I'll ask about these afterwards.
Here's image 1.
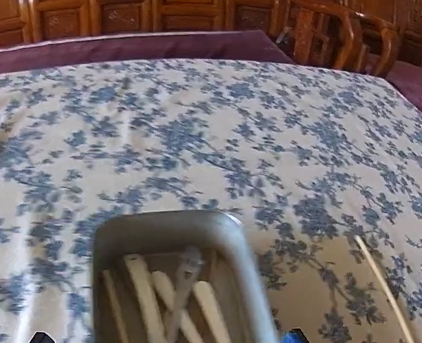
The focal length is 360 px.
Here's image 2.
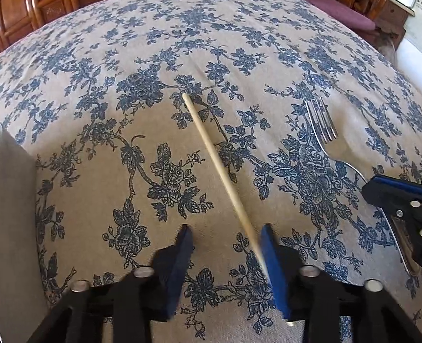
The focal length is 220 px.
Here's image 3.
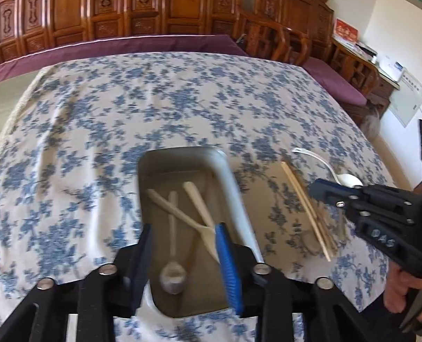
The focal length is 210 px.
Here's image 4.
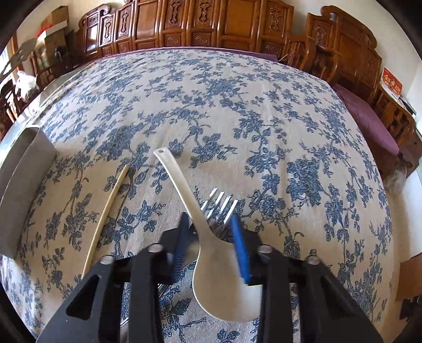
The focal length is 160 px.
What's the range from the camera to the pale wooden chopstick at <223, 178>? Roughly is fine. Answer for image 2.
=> 15cm
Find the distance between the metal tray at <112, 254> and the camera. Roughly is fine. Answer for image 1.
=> 30cm
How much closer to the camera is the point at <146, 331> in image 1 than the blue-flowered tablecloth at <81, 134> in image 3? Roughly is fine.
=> 9cm
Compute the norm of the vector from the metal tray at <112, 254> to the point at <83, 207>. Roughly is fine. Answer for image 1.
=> 9cm
